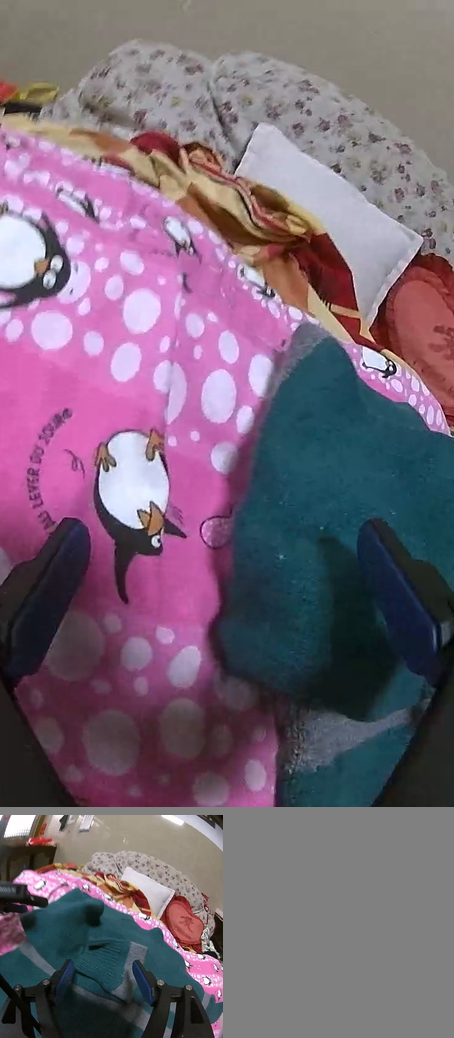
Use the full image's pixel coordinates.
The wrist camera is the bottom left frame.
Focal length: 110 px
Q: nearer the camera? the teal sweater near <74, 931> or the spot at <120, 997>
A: Closer: the spot at <120, 997>
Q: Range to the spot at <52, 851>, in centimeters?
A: Depth: 119.3 centimeters.
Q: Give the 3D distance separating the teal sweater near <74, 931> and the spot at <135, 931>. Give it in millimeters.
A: Around 133 millimeters, point to point.
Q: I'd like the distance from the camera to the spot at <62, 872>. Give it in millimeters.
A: Approximately 505 millimeters.
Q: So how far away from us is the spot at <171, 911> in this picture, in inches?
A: It's roughly 25.5 inches from the lens.
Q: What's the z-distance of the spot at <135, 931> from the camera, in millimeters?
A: The spot at <135, 931> sits about 229 millimeters away.
